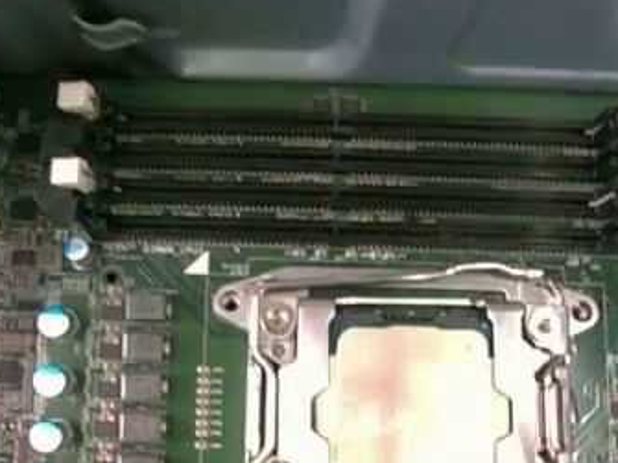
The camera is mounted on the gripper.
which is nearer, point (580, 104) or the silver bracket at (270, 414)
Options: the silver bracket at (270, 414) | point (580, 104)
the silver bracket at (270, 414)
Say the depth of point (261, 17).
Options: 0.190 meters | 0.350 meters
0.190 meters
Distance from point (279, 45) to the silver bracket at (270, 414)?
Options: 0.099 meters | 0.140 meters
0.099 meters
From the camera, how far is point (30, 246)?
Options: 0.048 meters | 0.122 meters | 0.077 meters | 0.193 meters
0.193 meters
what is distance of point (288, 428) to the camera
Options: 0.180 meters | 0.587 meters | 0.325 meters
0.180 meters
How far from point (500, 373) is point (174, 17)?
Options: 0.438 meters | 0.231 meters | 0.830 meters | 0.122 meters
0.122 meters
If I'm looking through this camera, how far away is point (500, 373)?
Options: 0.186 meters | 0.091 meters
0.186 meters
